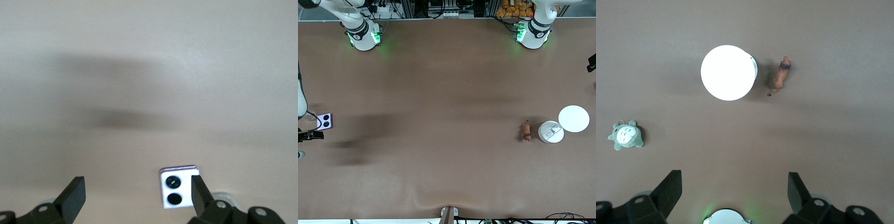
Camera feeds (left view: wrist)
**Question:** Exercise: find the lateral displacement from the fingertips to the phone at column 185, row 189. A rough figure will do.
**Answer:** 82 mm right

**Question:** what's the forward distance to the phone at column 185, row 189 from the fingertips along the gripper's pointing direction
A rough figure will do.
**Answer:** 183 mm

